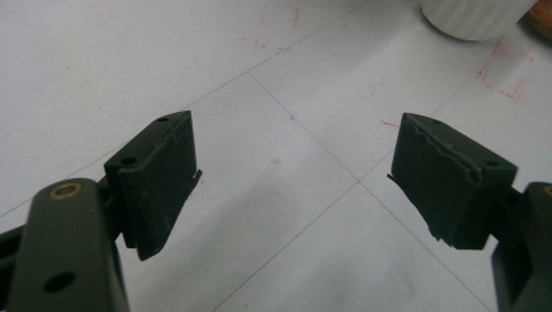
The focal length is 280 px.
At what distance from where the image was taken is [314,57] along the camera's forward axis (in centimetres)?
18.0

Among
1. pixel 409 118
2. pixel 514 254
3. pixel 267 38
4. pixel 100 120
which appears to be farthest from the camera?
pixel 267 38

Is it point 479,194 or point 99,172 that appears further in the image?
point 99,172

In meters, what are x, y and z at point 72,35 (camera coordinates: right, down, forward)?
(-0.129, -0.076, 0.178)

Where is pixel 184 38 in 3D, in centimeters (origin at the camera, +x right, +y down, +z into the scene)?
(-5.9, -7.6, 18.2)

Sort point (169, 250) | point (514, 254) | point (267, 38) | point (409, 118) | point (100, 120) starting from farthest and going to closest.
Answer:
point (267, 38), point (100, 120), point (169, 250), point (409, 118), point (514, 254)

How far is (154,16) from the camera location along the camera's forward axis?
190mm

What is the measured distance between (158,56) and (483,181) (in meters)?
0.176

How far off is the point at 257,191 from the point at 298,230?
2.7 cm

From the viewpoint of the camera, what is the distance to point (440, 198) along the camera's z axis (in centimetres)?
7.8

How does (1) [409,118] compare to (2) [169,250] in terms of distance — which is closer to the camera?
(1) [409,118]

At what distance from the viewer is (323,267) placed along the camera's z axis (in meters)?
0.123

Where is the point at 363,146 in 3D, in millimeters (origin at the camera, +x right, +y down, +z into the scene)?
(48, -5, 152)

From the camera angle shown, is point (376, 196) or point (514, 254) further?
point (376, 196)

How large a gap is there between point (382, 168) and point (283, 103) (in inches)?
2.55

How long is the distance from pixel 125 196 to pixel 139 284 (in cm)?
7.1

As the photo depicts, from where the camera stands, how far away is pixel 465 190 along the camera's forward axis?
0.069 meters

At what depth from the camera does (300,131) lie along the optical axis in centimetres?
15.4

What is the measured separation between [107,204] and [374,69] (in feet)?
0.542

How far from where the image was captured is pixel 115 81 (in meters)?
0.163

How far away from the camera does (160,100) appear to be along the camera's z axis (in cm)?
15.9

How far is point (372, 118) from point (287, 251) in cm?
8.9

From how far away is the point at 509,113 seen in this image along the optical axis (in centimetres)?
16.6
